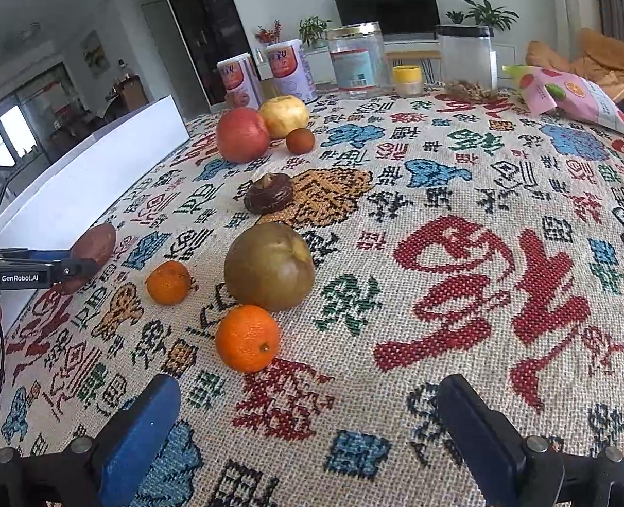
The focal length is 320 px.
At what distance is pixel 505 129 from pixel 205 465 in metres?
0.403

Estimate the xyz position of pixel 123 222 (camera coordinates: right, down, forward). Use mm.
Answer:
(-234, -44, 346)

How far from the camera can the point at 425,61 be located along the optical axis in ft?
6.830

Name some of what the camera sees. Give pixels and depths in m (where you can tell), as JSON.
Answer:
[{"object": "dark wrinkled fruit", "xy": [269, 194], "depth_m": 0.246}, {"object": "green-brown round fruit", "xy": [269, 266], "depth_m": 0.151}, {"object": "small brown fruit", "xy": [300, 140], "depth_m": 0.324}, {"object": "red apple", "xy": [243, 134], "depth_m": 0.320}, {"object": "snack bag", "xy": [570, 95]}, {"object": "yellow apple", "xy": [286, 116], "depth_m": 0.364}]

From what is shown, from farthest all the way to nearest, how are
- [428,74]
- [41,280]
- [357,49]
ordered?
[428,74]
[357,49]
[41,280]

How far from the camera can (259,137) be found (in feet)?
1.085

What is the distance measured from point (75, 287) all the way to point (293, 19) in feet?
10.325

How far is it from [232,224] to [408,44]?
2669 millimetres

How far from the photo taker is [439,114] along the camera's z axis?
350mm

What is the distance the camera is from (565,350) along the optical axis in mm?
111

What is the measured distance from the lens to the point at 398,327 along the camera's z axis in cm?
15.0

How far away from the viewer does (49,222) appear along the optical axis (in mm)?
318

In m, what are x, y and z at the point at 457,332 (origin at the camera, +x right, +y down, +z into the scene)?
(0.071, 0.036, 0.138)

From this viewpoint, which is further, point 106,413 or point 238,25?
point 238,25

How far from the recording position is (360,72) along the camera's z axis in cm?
43.0

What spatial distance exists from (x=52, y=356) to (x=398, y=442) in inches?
10.97

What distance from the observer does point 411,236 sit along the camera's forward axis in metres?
0.198

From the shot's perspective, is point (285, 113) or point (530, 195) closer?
point (530, 195)
